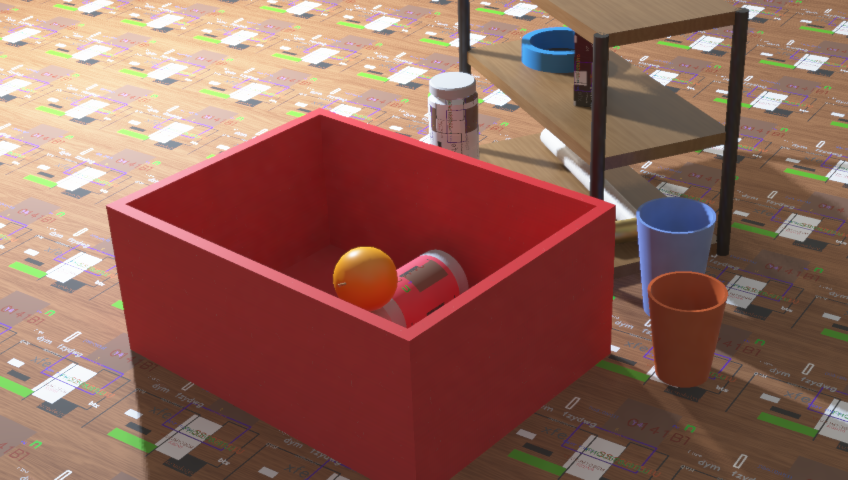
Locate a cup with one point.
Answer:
(673,245)

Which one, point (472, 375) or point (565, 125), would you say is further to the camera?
point (565, 125)

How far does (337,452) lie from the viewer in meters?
1.216

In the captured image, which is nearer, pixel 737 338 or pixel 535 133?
pixel 737 338

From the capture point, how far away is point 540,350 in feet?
4.099

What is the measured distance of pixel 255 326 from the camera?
1224 mm

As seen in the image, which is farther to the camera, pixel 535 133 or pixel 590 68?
pixel 535 133

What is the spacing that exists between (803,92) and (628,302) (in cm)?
64.9

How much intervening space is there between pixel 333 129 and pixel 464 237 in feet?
0.662

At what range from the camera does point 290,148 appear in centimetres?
147.6

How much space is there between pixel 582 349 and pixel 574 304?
61mm

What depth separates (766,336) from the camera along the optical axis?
4.514 feet

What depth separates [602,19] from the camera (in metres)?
1.381

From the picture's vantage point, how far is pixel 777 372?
1.319 meters

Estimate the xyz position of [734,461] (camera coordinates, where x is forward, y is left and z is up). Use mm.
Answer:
(1200, -279, -199)

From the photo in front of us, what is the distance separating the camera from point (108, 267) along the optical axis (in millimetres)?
1554

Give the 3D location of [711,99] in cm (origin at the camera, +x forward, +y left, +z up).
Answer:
(191.9, -41.4, 20.2)

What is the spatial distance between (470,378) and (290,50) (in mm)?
1106
